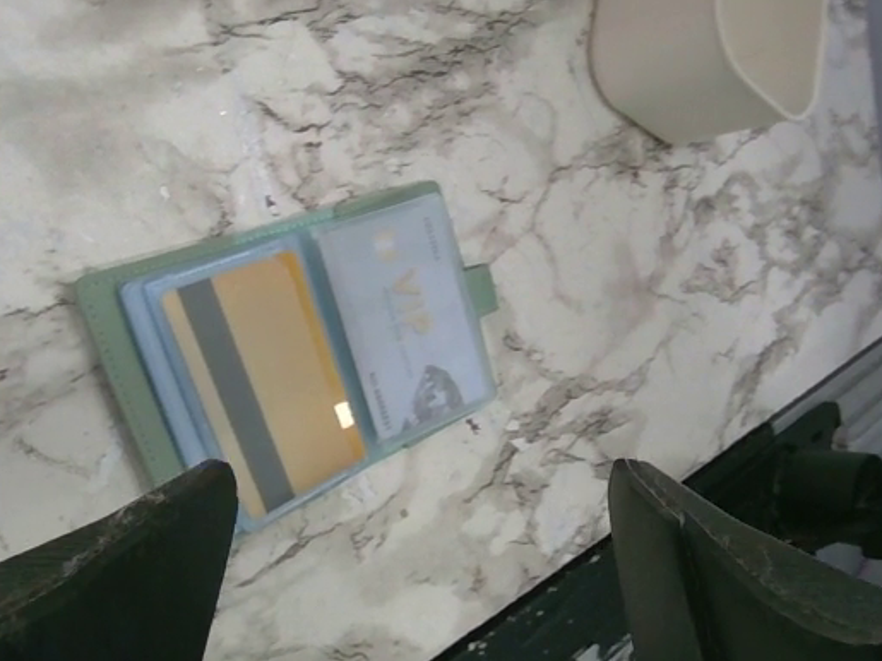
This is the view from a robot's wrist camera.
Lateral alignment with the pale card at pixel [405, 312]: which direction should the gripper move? Left
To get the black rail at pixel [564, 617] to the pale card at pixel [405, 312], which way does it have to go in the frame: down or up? Up
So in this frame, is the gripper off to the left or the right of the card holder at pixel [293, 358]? Right
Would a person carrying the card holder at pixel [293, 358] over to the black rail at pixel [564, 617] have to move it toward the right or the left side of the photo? Right
